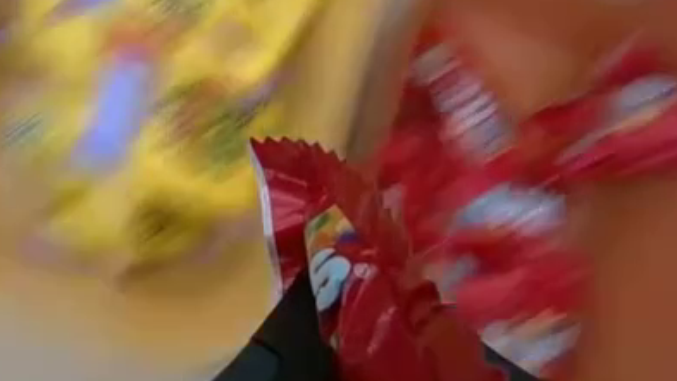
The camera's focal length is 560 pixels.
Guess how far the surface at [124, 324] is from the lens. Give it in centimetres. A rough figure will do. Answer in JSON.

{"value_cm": 24}

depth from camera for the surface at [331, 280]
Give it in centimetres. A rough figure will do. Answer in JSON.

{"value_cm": 9}

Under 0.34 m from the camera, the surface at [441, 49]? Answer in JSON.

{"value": true}

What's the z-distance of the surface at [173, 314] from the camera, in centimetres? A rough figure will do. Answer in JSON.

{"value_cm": 24}

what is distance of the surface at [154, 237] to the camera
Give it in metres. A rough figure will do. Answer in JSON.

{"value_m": 0.22}

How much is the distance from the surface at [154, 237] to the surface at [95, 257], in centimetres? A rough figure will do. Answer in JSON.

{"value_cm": 3}

